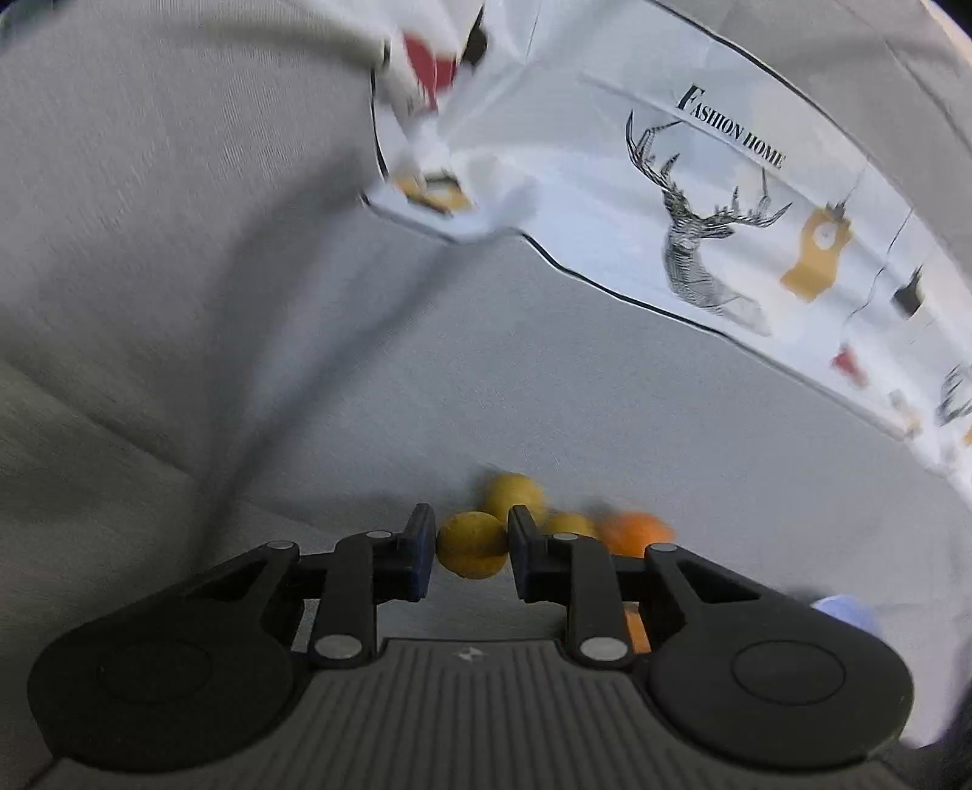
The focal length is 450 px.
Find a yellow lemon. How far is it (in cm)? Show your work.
Location: (471, 545)
Edges: (472, 511), (472, 579)
Size in the image = 579 - 511 = 68 px
Real size: about 2.2 cm
Distance = focal length * real size / size in the image = 450 * 2.2 / 68 = 14.6 cm
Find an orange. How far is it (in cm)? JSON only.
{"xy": [635, 532], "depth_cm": 19.2}
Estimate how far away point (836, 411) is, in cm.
33.9
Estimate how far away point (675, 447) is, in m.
0.26
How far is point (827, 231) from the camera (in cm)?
34.1
